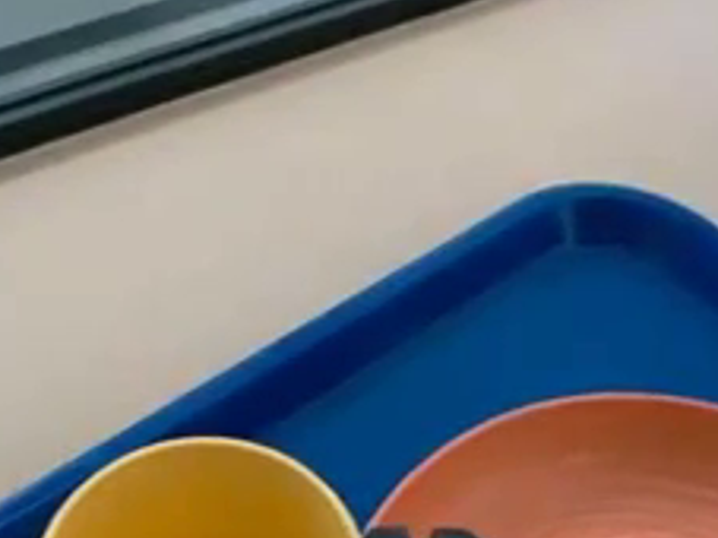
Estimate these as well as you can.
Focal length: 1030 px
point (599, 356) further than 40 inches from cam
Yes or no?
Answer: no
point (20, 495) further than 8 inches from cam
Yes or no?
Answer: yes
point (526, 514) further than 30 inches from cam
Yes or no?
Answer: no
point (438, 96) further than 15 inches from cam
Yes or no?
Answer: yes
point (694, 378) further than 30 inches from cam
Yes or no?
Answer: no
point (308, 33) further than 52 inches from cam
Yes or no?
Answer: no
